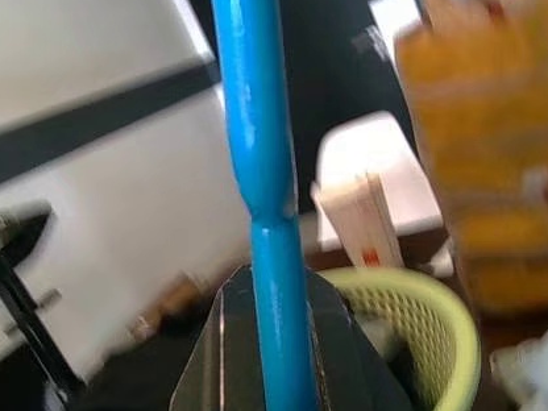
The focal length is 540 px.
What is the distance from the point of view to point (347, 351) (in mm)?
79

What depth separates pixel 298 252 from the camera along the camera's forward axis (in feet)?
0.210

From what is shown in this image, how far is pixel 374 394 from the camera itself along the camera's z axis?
0.239 ft

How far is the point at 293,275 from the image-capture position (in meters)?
0.063

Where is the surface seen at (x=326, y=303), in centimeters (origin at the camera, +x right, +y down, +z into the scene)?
(0.8, 1.6, 8.6)

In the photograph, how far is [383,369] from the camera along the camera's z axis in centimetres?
7.8

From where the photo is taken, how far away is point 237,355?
0.075 metres

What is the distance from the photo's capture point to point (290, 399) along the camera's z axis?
6.3 cm

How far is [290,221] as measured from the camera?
0.063 m

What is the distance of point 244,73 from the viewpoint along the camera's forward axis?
6.1cm
